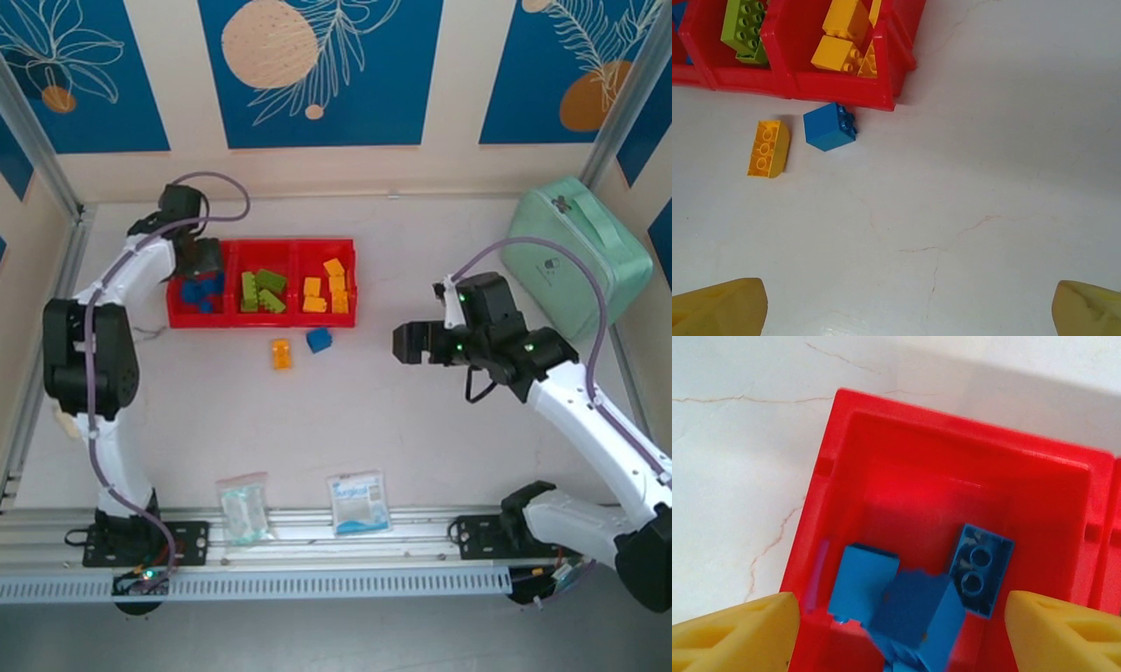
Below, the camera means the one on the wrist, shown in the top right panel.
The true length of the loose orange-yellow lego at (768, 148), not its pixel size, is 6.3 cm.
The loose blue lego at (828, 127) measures 5.1 cm across.
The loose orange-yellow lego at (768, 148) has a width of 4.0 cm.
